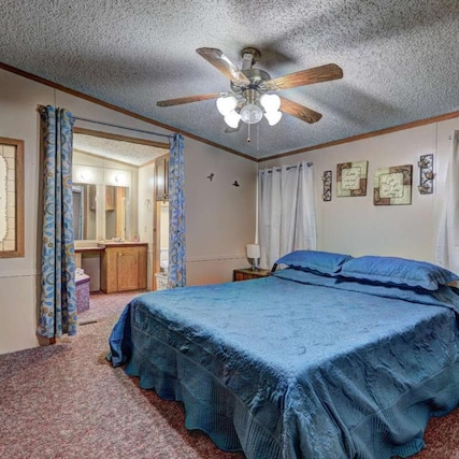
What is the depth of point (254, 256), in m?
4.785
